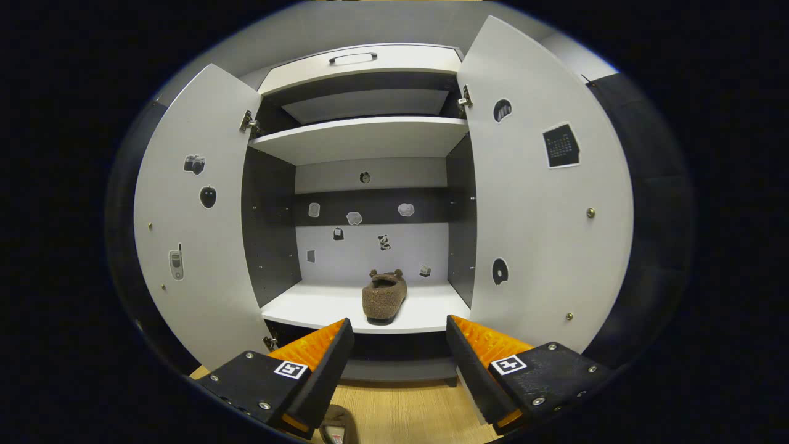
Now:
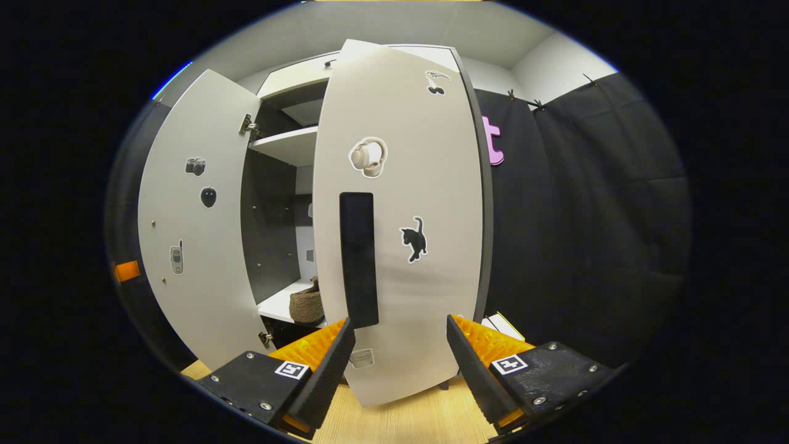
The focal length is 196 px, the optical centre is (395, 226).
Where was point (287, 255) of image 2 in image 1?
[288, 256]
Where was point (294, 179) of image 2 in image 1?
[293, 178]
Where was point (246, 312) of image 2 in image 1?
[250, 316]
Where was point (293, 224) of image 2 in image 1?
[293, 224]
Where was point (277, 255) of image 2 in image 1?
[278, 257]
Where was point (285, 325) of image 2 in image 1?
[288, 328]
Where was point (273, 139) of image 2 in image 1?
[274, 136]
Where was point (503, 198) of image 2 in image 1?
hidden
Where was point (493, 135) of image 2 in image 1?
hidden
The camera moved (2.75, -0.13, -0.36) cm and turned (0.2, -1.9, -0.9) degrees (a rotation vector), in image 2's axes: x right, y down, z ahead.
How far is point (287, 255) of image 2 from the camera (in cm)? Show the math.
Match in image 1: (288, 256)
Lens distortion: too large to triangulate
Estimated depth ≈ 55.9 cm
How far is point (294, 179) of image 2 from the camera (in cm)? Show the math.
Match in image 1: (293, 178)
Lens distortion: too large to triangulate
Estimated depth ≈ 59.1 cm
